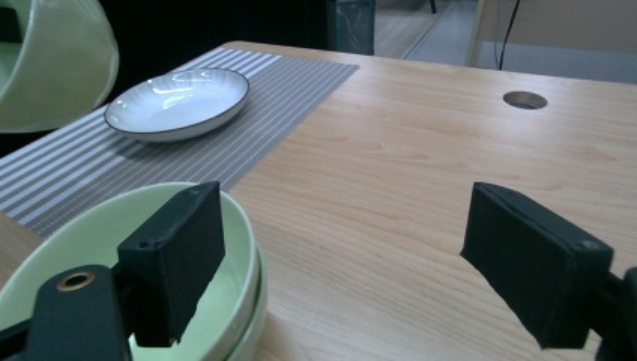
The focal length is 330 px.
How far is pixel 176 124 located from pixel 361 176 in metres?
0.255

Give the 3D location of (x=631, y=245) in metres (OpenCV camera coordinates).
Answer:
(0.232, 0.049, 0.241)

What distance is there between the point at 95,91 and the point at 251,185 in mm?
152

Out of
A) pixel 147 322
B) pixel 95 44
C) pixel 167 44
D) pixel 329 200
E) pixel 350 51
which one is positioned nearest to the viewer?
pixel 147 322

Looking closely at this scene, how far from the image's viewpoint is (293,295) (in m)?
0.231

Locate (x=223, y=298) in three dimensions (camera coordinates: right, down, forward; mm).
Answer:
(-59, 74, 205)

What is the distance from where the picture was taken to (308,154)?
356 mm

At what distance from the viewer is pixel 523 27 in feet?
4.322

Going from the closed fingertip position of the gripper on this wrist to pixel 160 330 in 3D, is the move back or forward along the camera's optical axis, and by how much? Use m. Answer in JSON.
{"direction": "back", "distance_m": 0.047}

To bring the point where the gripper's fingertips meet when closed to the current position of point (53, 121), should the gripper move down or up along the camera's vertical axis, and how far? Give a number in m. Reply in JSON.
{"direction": "up", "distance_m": 0.043}

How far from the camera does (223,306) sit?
20.3 cm

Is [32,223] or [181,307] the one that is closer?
[181,307]

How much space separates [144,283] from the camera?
0.206 feet

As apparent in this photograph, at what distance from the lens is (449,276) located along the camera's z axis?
0.764 ft

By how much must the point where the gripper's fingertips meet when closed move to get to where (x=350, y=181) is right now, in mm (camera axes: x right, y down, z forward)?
(23, -5, 205)

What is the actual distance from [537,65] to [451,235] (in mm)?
2021

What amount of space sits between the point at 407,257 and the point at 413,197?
0.067 m

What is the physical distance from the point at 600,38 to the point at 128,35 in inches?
67.43

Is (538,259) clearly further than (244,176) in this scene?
No

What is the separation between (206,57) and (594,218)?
2.019 feet

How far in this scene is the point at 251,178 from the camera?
33.2cm

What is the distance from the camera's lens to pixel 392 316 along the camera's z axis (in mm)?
214

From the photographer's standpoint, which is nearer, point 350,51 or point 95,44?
point 95,44

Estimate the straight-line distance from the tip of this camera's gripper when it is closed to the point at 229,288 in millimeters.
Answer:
126

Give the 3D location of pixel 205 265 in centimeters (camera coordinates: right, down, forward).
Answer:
(-2.7, 2.1, 7.9)

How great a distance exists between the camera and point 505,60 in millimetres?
1781

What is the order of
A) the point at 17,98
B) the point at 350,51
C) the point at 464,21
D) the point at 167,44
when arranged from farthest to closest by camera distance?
the point at 464,21 > the point at 350,51 > the point at 167,44 > the point at 17,98
